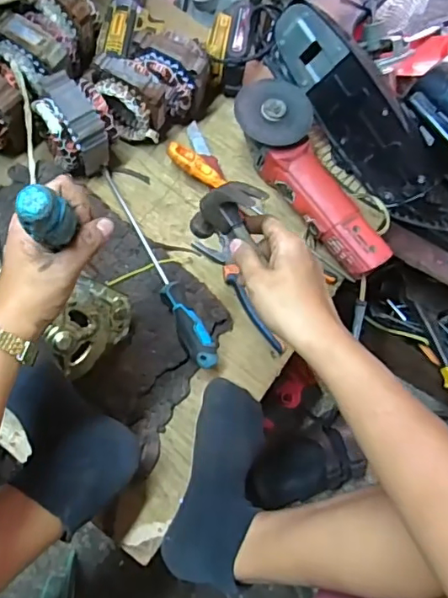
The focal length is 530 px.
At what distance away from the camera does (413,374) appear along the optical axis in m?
1.021

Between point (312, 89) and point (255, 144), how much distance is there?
110 millimetres

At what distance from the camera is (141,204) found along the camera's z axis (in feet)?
2.348

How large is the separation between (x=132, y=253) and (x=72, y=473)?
29.4cm

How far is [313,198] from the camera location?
68.5 centimetres

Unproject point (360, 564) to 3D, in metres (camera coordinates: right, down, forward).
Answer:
(0.108, 0.214, 0.453)

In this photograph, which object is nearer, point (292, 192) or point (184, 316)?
point (184, 316)

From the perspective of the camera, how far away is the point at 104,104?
0.638 m

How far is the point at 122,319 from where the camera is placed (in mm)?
622

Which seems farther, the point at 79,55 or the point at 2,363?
the point at 79,55

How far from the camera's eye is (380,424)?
14.62 inches

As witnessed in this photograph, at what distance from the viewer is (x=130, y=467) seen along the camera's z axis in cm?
53.2

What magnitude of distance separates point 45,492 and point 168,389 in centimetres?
21.5

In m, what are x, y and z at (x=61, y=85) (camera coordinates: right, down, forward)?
(-0.202, -0.266, 0.628)

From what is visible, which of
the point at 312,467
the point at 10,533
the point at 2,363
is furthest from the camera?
the point at 312,467

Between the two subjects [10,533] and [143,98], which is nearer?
[10,533]

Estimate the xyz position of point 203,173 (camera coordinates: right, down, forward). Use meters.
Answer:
(-0.029, -0.165, 0.690)

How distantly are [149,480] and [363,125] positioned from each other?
0.515m

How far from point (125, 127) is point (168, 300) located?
0.262m

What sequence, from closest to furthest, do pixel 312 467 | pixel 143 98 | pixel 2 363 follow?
pixel 2 363, pixel 143 98, pixel 312 467

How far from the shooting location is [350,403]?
382mm

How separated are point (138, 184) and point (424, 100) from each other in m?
0.376

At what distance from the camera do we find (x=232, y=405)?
2.026 feet
